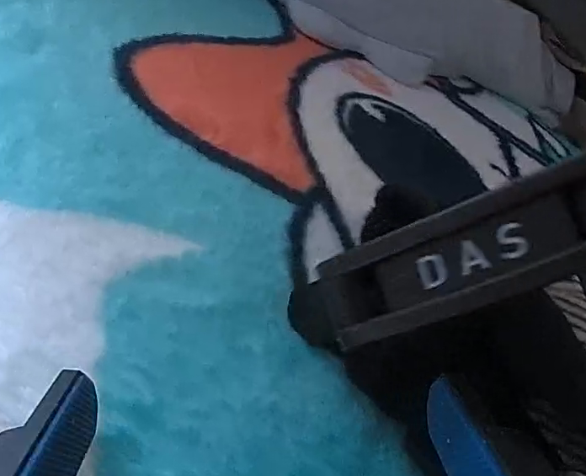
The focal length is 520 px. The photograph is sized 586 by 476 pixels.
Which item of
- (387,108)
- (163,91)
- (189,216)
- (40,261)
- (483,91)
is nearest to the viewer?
(40,261)

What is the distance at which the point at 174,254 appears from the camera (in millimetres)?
160

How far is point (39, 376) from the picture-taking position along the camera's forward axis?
0.118m

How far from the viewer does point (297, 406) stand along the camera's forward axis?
14.7cm

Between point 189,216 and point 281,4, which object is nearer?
point 189,216

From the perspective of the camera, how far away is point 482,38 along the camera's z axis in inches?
12.72

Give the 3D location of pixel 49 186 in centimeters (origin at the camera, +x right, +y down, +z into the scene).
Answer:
(-7.8, -1.7, 15.3)

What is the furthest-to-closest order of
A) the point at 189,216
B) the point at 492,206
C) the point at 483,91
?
the point at 483,91 → the point at 189,216 → the point at 492,206

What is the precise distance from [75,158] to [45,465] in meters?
0.113

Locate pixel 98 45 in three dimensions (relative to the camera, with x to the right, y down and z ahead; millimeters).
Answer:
(-84, -85, 204)

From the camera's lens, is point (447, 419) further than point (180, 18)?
No

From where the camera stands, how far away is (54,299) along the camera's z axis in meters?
0.132

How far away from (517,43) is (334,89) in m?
0.166

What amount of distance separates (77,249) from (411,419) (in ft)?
0.388

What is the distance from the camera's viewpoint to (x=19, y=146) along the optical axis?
157 mm

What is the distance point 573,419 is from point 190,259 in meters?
0.134

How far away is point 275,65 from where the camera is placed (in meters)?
0.262

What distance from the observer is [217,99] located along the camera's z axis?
216 mm

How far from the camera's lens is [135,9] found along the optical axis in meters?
0.237

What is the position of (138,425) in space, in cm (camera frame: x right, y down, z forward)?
(-3.9, 4.8, 12.3)

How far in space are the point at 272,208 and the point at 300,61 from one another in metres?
0.125

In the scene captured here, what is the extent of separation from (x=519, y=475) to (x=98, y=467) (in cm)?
9.5

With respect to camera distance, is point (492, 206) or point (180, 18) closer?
point (492, 206)
